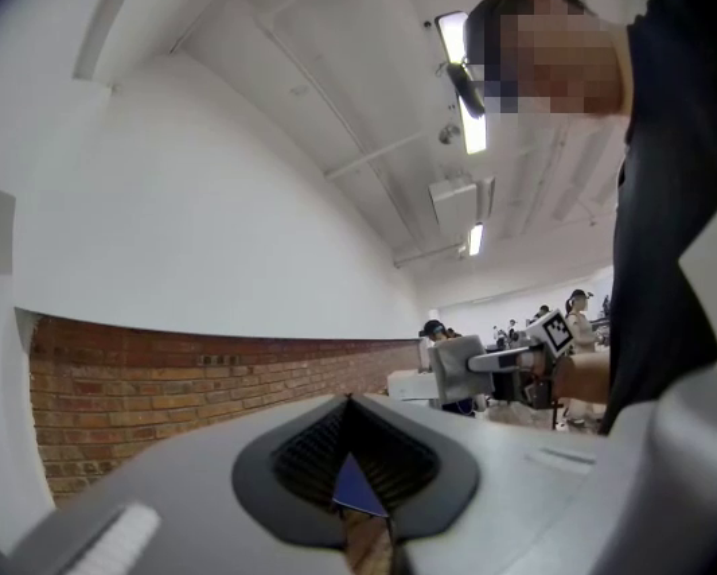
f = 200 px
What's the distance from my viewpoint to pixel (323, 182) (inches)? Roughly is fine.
The depth is 77 in.
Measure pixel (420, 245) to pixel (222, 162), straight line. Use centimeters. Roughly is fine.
roughly 344 cm
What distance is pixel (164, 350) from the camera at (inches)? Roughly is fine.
The depth is 24 in.
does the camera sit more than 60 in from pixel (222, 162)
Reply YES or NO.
NO
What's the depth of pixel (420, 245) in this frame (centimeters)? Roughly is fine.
Close to 376 cm.
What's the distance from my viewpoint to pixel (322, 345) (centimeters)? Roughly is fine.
Close to 155 cm.
